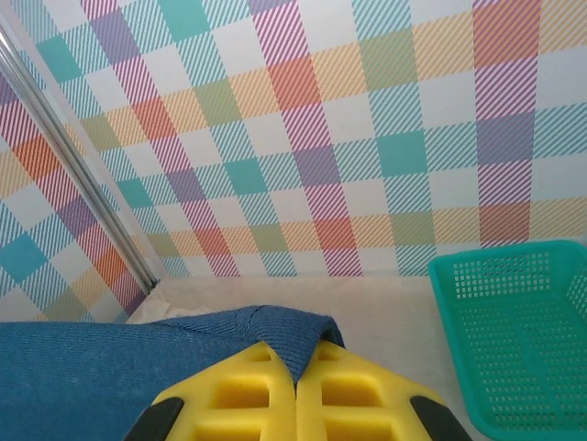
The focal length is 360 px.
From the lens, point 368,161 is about 28.6 inches away.
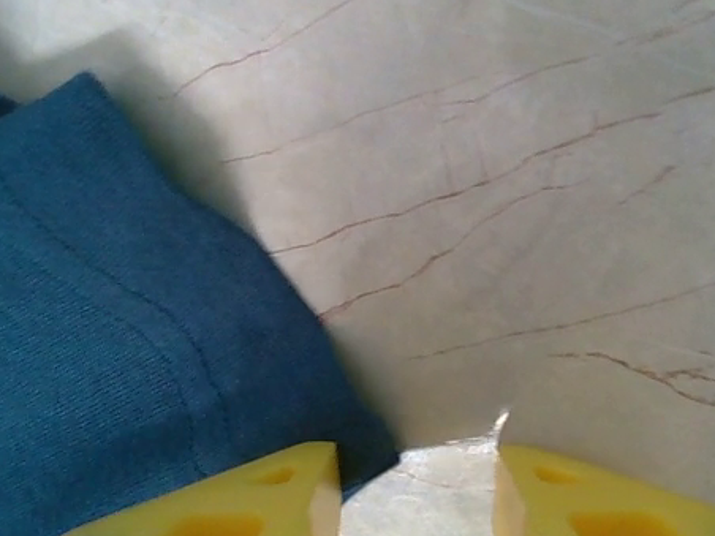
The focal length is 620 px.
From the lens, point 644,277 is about 2.9 inches away.
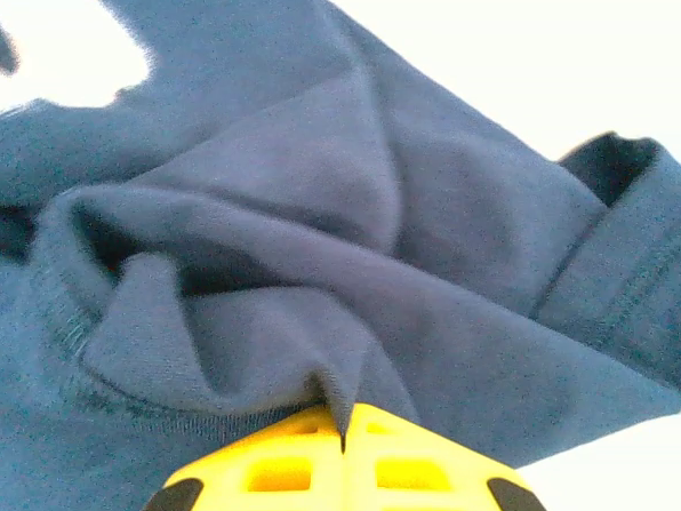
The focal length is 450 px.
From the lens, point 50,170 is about 4.0 inches away.
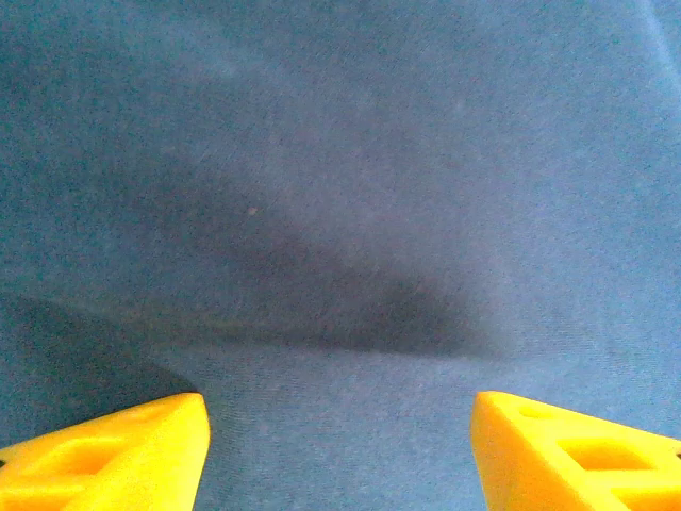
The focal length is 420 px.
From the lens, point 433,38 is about 3.8 inches away.
